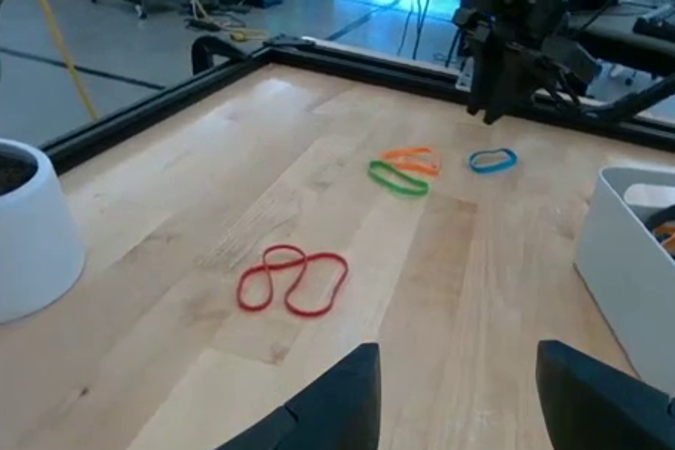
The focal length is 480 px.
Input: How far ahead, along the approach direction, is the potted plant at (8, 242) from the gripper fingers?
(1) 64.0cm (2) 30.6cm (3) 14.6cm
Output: (3) 14.6cm
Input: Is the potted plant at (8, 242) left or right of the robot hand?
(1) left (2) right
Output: (1) left
